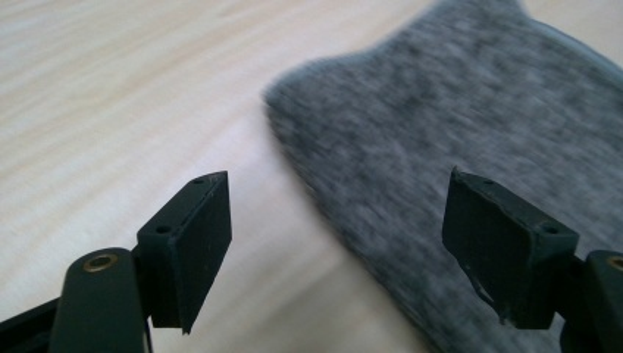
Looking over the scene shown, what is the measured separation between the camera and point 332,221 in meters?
0.13

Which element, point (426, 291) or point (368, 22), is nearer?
point (426, 291)

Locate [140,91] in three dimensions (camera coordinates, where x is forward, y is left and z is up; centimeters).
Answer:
(15.5, 8.4, 4.2)

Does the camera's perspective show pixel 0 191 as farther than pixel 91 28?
No

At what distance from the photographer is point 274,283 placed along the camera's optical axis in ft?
0.41

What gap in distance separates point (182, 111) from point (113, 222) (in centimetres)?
5.8

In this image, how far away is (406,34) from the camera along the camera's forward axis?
174 mm

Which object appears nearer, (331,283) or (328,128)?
(331,283)

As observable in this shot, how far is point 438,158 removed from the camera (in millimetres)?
136

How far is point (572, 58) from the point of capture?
17.0 centimetres

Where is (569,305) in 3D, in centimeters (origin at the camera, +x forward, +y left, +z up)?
(6.1, -4.9, -2.5)

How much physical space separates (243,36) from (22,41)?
0.11 meters

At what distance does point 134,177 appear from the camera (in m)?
0.14

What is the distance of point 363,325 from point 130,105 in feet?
0.47

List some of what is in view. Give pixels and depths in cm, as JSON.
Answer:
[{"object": "grey towel", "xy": [472, 147], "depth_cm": 13.9}]

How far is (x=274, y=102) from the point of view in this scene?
0.15m

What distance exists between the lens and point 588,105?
15.9 centimetres

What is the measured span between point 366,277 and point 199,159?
88mm
